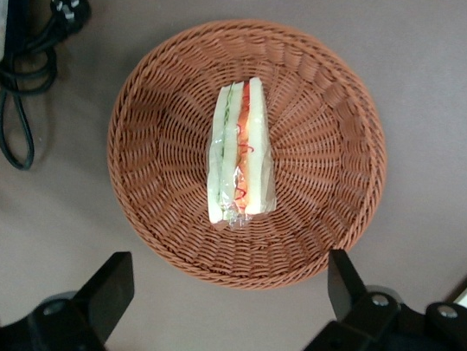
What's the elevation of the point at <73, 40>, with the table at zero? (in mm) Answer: 0
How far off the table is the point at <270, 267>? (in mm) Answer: 38
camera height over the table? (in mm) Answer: 388
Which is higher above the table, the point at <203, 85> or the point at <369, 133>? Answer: point at <369, 133>
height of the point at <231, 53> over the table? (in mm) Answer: 25
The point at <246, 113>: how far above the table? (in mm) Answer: 67
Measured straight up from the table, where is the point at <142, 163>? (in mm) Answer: 28
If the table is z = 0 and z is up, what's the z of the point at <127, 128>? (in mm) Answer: 47
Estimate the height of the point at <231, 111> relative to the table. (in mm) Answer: 59
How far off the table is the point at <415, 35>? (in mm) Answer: 0
